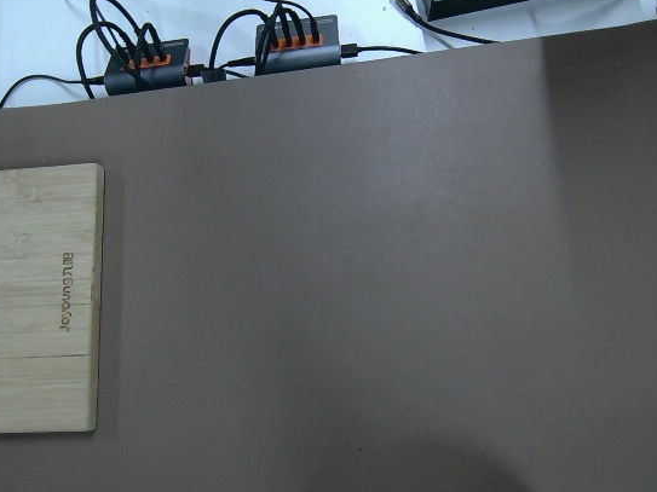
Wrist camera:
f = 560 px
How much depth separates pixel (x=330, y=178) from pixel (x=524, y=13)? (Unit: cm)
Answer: around 11.4 cm
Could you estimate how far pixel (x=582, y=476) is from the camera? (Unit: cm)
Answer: around 43.3 cm
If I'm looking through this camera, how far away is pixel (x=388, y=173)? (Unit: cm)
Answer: around 50.0 cm
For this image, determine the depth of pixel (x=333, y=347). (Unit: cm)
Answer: around 47.2 cm
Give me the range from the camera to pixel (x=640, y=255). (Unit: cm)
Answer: around 46.4 cm
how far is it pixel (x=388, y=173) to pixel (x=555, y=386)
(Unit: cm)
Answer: around 22.4 cm
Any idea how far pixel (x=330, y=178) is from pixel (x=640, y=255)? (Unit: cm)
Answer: around 26.6 cm
